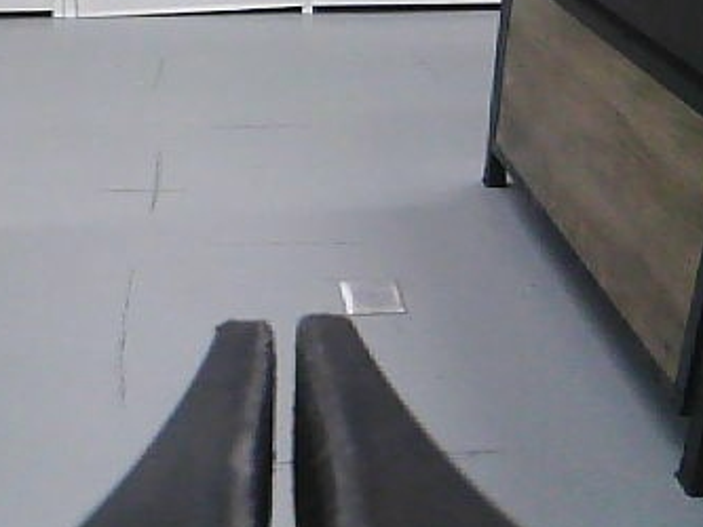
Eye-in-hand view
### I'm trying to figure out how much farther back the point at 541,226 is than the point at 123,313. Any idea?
Close to 1.2 feet.

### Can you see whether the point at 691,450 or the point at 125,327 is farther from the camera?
The point at 125,327 is the farther one.

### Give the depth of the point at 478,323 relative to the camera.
Maybe 6.6 feet.

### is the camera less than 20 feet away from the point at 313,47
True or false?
True.

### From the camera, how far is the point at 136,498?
About 0.3 feet.

